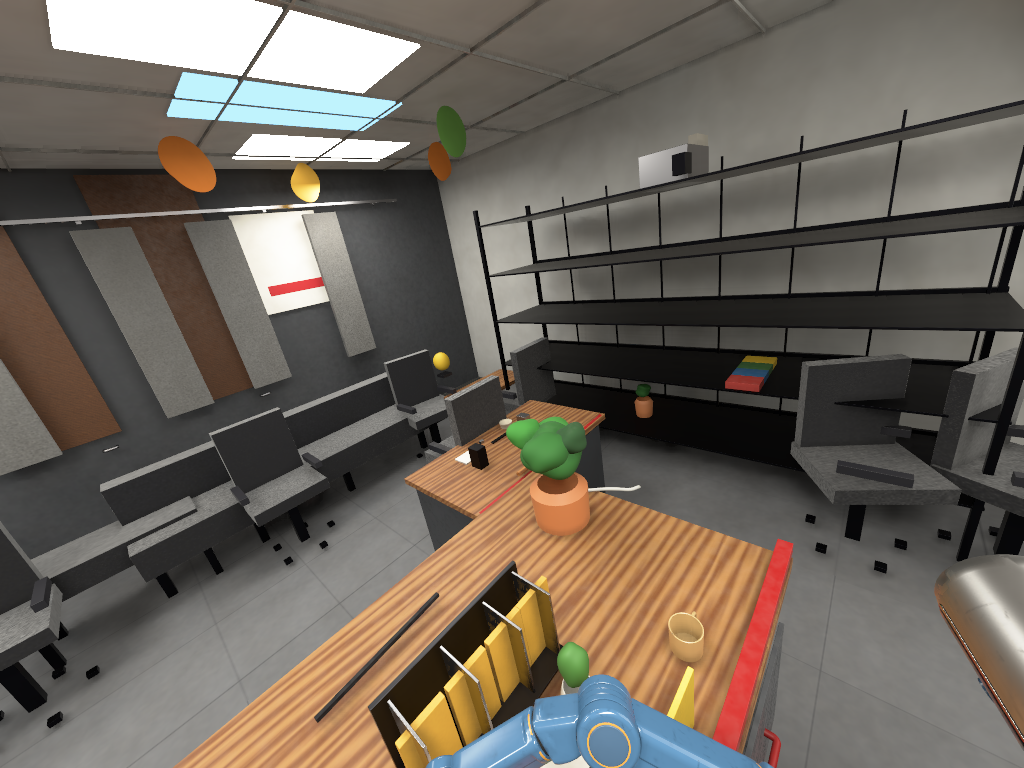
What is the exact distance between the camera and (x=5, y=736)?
2.11m

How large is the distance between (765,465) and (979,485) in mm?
1295

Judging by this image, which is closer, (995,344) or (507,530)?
(507,530)

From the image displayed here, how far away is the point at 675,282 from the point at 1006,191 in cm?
195.9

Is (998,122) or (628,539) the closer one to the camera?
(628,539)

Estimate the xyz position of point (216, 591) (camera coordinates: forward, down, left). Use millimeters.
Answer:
(2863, 1540, 2193)

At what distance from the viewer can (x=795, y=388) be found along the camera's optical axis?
246.9 cm

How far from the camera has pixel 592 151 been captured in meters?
3.75

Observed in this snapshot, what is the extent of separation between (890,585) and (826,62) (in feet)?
10.60

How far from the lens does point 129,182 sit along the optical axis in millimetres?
3129

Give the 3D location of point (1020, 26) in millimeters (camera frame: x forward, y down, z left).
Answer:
(2043, -1893, -2693)

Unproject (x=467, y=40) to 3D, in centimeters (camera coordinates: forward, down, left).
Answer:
(212.3, -189.0, 24.5)

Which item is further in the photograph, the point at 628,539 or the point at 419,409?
the point at 419,409

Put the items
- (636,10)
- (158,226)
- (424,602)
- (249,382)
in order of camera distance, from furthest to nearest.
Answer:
(249,382)
(158,226)
(636,10)
(424,602)

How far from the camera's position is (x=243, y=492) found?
277.3cm

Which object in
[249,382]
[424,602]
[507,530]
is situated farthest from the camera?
[249,382]

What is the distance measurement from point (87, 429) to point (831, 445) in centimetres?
542.2

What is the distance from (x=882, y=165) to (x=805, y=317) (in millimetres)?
1248

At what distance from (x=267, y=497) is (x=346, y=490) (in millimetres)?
1023

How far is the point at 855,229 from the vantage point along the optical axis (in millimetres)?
2275

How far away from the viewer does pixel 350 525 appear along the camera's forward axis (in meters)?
3.33

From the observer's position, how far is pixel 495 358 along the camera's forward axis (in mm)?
5816

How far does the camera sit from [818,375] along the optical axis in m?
2.20
